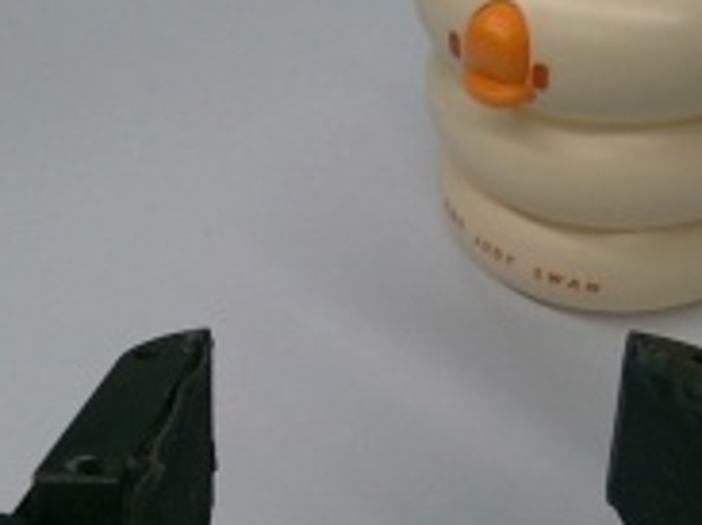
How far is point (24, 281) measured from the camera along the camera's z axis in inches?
11.30

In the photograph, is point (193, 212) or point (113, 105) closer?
point (193, 212)

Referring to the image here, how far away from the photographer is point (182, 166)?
31.1 centimetres

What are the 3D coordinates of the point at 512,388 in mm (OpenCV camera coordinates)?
(43, 34, 221)

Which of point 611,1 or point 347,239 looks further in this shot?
point 347,239

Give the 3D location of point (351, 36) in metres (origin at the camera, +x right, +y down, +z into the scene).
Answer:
(0.000, -0.091, 0.345)

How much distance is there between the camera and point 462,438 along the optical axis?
0.214 m

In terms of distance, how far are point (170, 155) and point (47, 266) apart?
0.063 m

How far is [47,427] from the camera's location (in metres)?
0.243

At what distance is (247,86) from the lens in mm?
337

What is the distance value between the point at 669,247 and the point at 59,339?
184mm

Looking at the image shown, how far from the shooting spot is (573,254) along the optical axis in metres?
0.213

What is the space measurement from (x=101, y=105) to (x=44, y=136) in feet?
0.087

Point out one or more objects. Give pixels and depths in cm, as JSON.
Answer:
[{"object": "holder", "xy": [642, 101], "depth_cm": 17.6}]

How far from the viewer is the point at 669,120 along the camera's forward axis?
0.183 meters

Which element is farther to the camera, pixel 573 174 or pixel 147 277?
pixel 147 277

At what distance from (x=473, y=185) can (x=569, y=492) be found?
8.3 centimetres

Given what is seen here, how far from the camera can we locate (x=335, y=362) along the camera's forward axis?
238mm
